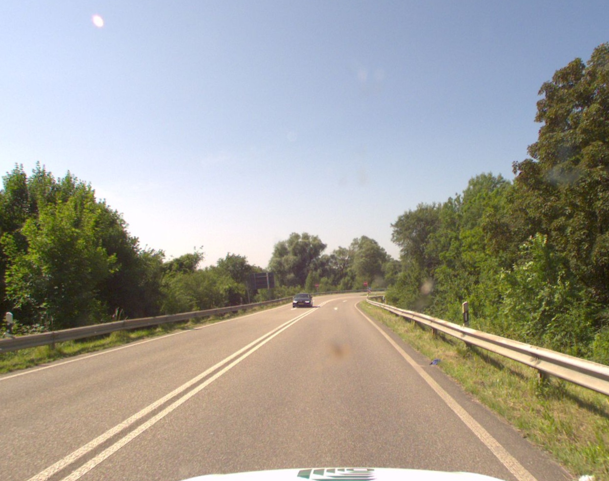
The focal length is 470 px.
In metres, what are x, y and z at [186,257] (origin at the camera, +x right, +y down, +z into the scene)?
(-12.10, 1.93, 49.83)

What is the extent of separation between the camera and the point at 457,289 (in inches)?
1172

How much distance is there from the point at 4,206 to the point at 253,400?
25.2 m

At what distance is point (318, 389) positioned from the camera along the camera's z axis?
717 cm

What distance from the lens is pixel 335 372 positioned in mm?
8607

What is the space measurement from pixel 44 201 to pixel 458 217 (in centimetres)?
4382

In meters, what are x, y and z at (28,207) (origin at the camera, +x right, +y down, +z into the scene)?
(-15.49, -1.74, 27.91)

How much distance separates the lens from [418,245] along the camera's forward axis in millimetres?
66456

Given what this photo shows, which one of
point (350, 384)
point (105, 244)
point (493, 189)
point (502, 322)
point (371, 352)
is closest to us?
point (350, 384)

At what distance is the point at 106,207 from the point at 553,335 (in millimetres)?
26259

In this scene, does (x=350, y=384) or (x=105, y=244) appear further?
(x=105, y=244)

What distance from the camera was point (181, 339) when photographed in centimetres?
1605

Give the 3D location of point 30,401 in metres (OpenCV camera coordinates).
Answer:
(-4.02, 2.36, 7.00)

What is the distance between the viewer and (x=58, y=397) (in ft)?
23.6

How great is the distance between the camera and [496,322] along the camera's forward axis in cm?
1713

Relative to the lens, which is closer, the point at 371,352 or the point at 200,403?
the point at 200,403

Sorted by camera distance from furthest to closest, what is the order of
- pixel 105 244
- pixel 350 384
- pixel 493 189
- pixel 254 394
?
pixel 493 189
pixel 105 244
pixel 350 384
pixel 254 394

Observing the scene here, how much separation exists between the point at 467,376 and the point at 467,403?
136cm

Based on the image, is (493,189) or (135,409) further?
(493,189)

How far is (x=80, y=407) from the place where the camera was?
644 cm

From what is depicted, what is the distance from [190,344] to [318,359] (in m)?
5.58

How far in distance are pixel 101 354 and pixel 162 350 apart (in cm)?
154

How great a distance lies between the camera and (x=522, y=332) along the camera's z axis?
13880 mm
